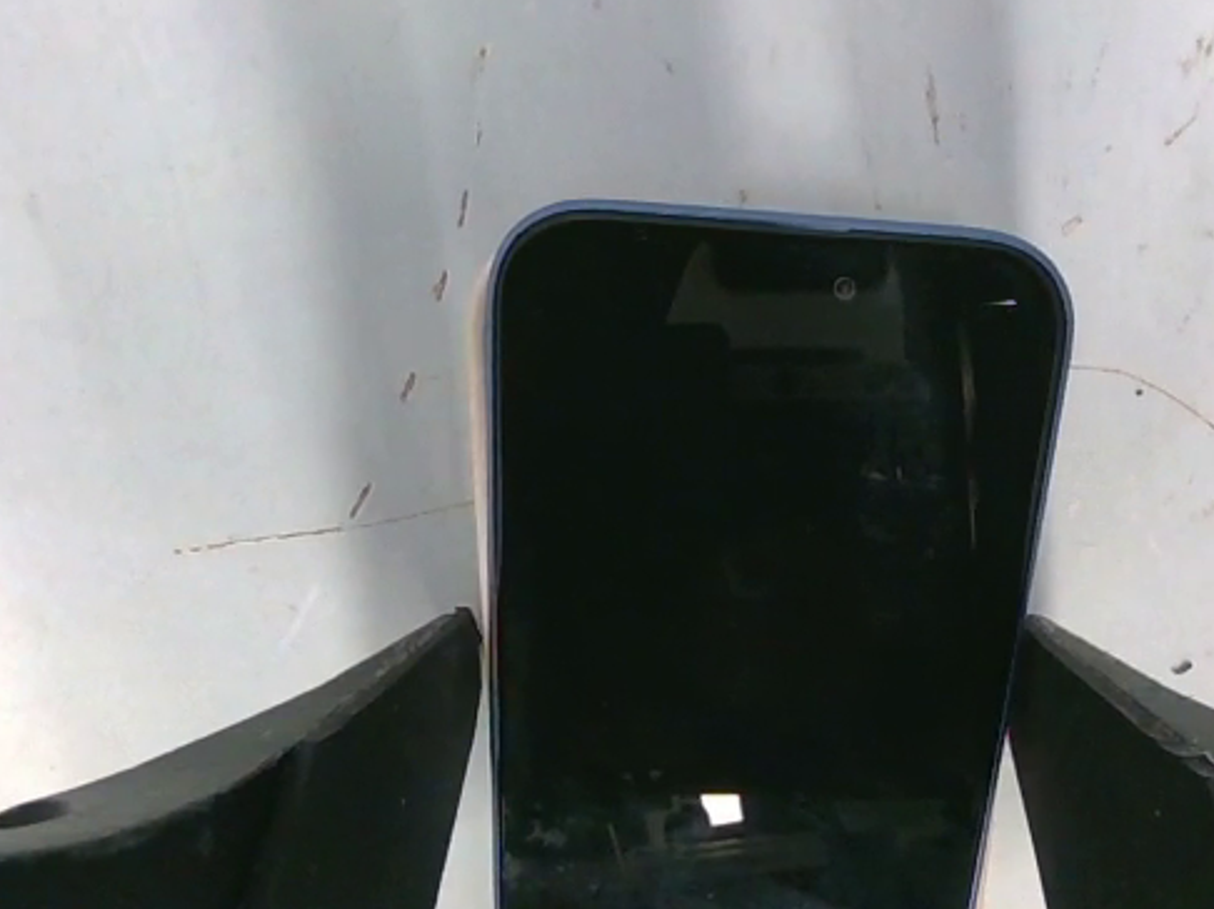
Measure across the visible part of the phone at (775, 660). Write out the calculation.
Physical size ≈ 7.5 cm
Edges: (490, 660), (1010, 660)
Size in pixels = 1010 - 490 = 520 px
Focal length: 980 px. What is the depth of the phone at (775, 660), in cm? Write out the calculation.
Depth = focal length · physical size / size in pixels = 980 · 7.5 / 520 = 14.1 cm
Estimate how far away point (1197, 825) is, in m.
0.087
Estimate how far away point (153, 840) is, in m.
0.070
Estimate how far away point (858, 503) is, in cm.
13.4
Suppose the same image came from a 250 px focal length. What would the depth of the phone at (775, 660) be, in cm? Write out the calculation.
Depth = focal length · physical size / size in pixels = 250 · 7.5 / 520 = 3.6 cm
